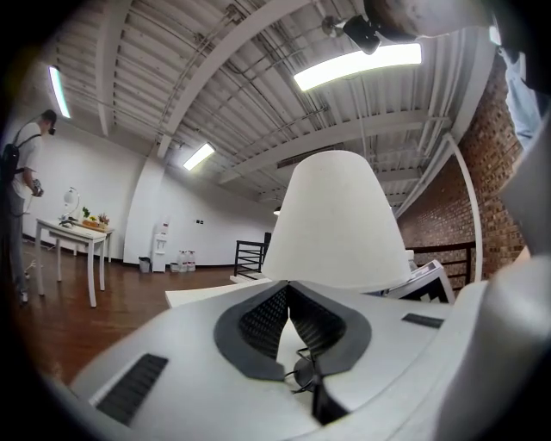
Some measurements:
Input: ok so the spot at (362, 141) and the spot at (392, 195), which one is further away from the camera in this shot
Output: the spot at (392, 195)
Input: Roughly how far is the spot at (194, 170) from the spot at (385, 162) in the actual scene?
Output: about 15.5 ft
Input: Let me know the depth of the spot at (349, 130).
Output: about 5.4 ft
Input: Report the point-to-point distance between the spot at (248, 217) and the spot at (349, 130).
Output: about 12.7 ft
